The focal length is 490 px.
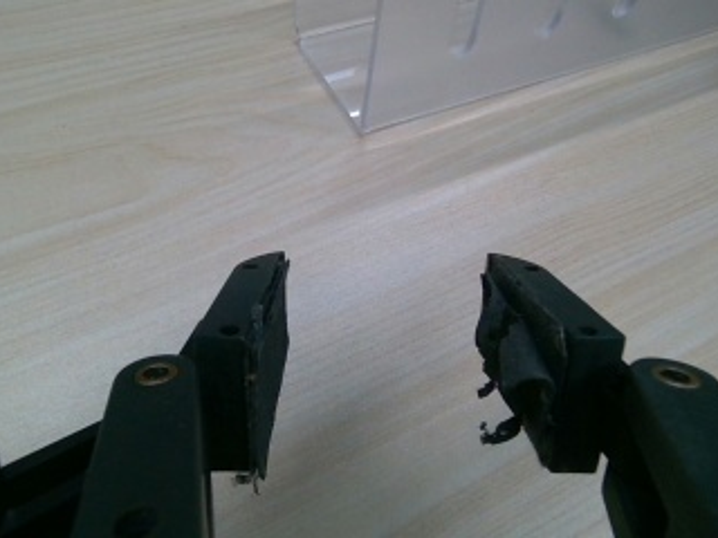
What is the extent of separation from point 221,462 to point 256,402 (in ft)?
0.036

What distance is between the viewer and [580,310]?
7.9 centimetres

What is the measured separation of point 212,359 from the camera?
0.073 metres

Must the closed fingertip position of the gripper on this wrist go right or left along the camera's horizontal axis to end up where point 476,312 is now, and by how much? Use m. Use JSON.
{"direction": "right", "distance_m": 0.030}

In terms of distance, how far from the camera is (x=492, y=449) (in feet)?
0.433

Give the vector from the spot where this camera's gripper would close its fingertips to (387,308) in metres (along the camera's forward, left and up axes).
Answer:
(0.037, -0.002, -0.005)

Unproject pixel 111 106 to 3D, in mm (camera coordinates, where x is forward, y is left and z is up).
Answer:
(186, 96, 63)

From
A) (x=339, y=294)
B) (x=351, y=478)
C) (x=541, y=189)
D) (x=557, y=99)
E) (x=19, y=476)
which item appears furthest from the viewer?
(x=557, y=99)

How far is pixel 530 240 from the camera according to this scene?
0.170m

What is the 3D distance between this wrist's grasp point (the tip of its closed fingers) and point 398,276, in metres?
0.044

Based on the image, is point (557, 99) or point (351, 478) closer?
point (351, 478)

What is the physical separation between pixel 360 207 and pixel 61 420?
10.9 cm

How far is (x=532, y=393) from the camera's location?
0.081m

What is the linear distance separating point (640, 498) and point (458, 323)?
0.286ft

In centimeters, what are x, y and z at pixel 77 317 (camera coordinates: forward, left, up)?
(14.0, 8.2, -1.4)

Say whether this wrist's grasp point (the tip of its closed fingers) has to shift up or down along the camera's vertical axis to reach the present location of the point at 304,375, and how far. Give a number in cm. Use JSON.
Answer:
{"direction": "down", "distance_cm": 2.3}

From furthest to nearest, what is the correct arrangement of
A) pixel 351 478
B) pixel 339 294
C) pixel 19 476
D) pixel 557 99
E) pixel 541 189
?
pixel 557 99 → pixel 541 189 → pixel 339 294 → pixel 351 478 → pixel 19 476

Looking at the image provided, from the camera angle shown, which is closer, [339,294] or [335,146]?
[339,294]

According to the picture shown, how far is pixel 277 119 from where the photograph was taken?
7.45 inches

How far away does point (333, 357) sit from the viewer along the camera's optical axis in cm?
14.1

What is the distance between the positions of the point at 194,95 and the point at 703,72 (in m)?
0.231

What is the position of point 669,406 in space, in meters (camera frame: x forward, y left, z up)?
(0.062, -0.039, -0.018)

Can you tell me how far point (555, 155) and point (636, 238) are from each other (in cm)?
4.4

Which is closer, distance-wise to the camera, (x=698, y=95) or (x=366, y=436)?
(x=366, y=436)

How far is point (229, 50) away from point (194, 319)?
12.8 centimetres

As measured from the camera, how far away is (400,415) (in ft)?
0.440

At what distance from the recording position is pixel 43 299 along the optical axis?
0.465 ft
